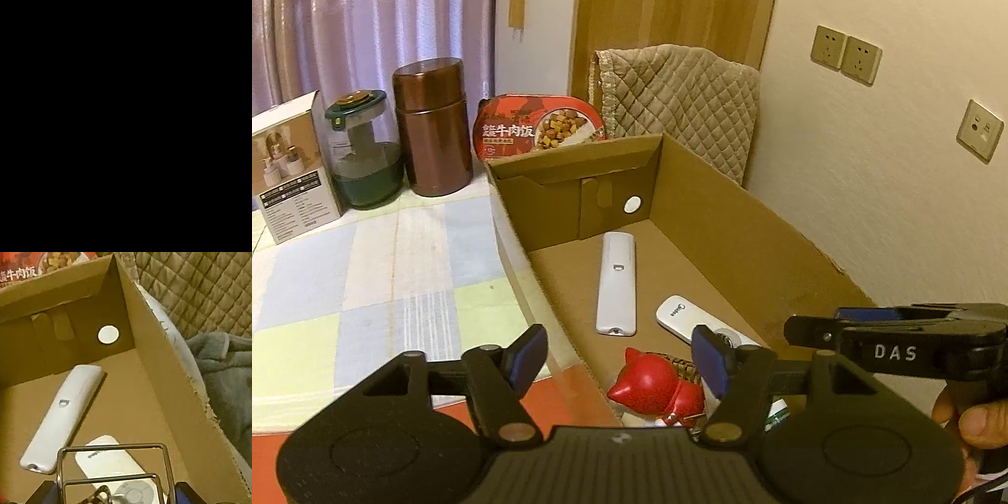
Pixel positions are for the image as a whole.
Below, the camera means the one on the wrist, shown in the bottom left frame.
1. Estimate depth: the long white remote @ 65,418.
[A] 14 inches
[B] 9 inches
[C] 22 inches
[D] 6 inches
A
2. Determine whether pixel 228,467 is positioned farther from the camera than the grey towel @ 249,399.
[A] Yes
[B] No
B
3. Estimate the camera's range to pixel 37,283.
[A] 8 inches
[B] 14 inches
B
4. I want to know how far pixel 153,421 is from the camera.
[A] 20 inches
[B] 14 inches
B
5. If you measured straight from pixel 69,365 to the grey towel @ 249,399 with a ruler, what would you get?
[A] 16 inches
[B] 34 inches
A
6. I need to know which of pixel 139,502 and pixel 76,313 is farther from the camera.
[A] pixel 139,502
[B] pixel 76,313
B
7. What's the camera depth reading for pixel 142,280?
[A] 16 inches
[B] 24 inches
B
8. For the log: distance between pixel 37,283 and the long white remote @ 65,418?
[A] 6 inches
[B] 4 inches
A
